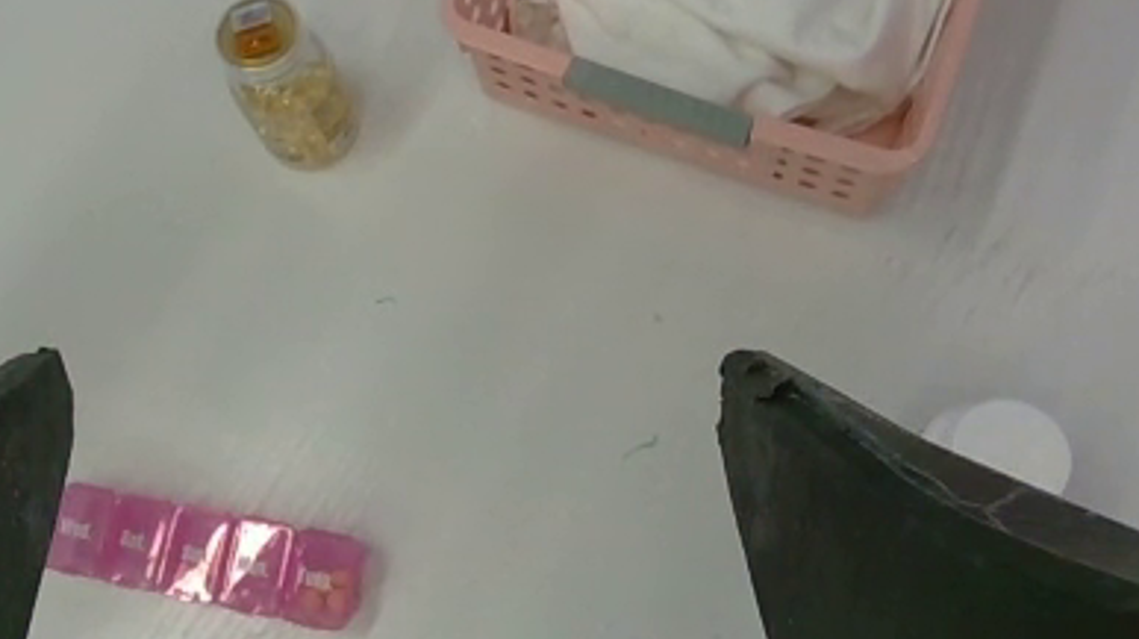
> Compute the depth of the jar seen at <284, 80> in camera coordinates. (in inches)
20 inches.
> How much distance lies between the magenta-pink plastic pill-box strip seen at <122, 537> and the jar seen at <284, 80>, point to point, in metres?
0.21 metres.
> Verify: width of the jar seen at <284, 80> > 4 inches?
No.
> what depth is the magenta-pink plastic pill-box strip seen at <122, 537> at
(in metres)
0.50 metres.
